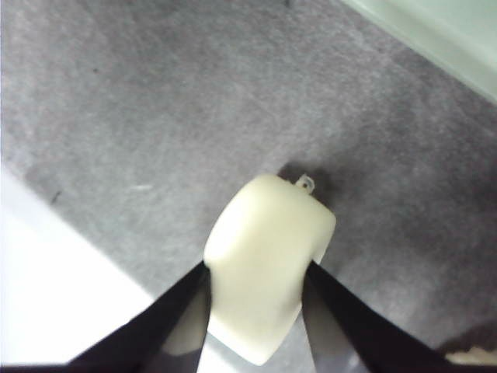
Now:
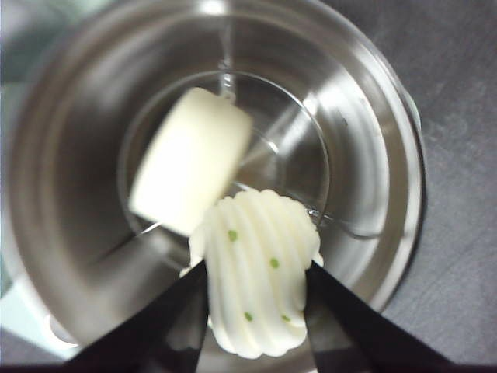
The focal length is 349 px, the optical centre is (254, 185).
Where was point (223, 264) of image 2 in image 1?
moved
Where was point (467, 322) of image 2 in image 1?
out of view
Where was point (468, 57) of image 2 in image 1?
out of view
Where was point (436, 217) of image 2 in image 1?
out of view
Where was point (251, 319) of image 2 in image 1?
out of view
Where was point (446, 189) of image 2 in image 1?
out of view
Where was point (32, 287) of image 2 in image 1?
out of view
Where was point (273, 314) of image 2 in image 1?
out of view
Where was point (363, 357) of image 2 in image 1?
on the gripper
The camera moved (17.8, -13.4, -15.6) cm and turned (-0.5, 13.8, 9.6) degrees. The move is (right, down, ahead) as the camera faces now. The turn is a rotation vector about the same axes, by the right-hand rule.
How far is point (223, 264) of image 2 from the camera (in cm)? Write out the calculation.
Same point in image 1: it moved, so can't triangulate
Depth by eye ≈ 11.0 cm
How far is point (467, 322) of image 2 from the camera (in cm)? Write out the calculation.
Same point in image 1: out of view, so can't triangulate
Depth by eye ≈ 28.1 cm
